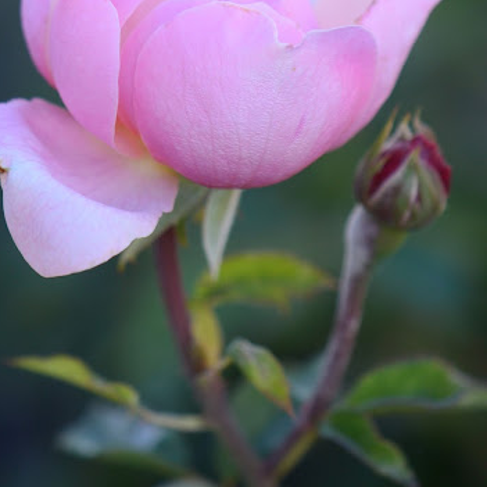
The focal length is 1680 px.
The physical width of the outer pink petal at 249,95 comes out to 1.5 inches.
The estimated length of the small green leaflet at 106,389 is 1.5 inches.
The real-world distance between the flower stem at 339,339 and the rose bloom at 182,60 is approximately 2.8 inches.
